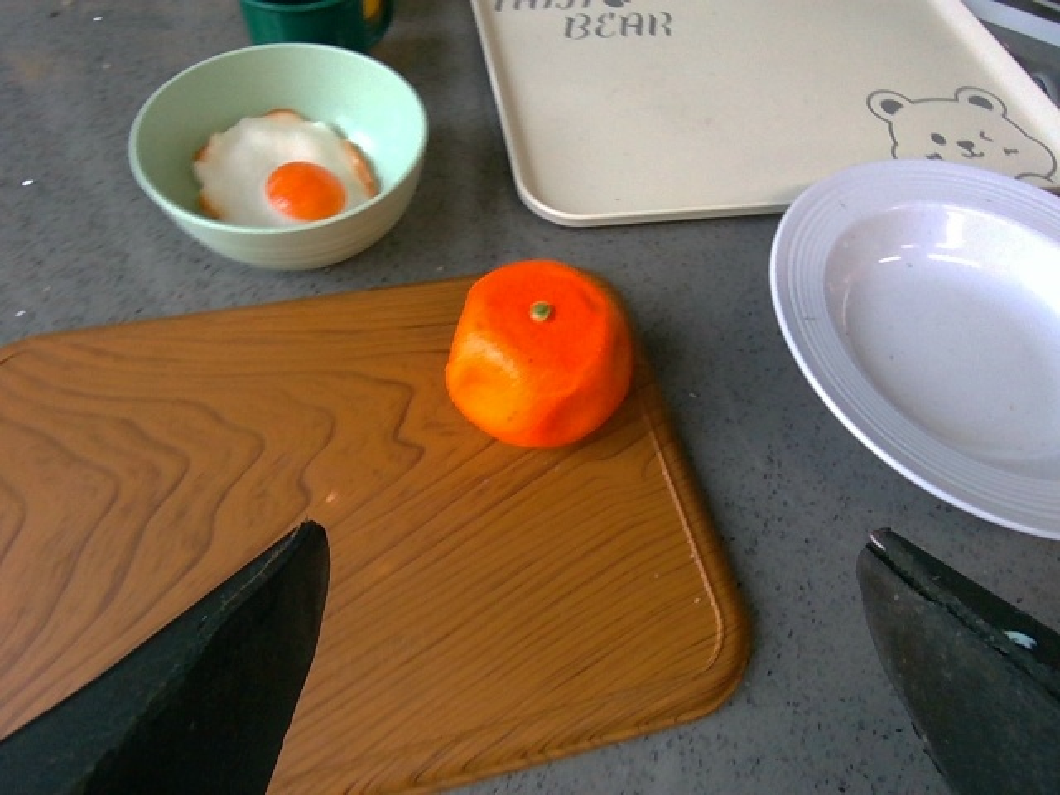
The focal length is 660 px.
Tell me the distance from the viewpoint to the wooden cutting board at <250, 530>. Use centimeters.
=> 24.7 cm.
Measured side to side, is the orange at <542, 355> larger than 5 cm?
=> Yes.
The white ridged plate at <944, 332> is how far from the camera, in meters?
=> 0.329 m.
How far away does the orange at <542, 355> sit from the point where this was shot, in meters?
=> 0.232 m.
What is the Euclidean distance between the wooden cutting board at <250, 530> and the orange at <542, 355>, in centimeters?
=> 12.7 cm.
